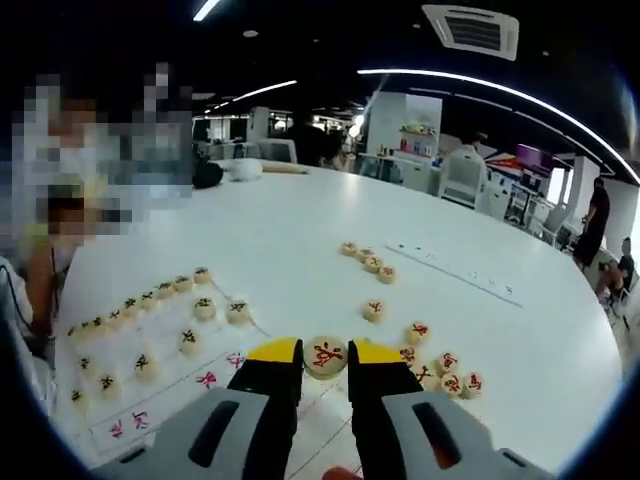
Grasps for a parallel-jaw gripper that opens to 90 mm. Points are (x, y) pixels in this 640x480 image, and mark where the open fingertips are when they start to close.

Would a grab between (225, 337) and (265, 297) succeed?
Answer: No

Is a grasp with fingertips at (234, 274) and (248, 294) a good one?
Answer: No

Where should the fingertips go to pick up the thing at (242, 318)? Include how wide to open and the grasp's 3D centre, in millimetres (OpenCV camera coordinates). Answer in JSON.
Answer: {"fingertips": [[217, 317], [260, 307]], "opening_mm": 51, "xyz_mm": [-94, 79, 210]}

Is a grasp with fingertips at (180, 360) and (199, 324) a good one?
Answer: Yes

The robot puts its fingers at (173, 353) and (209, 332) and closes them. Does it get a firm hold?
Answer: Yes

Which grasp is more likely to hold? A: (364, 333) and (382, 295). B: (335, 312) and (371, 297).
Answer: A

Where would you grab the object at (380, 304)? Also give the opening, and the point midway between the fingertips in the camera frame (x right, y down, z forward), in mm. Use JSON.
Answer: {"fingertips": [[354, 306], [391, 317]], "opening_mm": 45, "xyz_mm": [57, 81, 230]}

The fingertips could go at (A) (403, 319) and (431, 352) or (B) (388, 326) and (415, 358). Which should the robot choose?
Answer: A

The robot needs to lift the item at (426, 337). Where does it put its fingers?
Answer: [[398, 325], [434, 344]]

